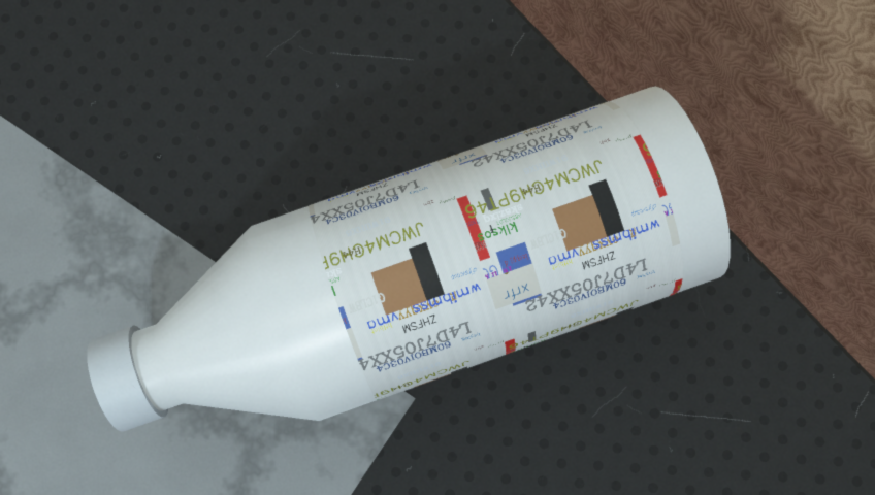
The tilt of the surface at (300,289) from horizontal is 4 degrees.
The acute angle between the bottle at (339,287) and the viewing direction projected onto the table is 75 degrees.
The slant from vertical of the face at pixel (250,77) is 90 degrees.
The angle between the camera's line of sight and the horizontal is 80 degrees.
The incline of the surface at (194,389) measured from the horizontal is 50 degrees.
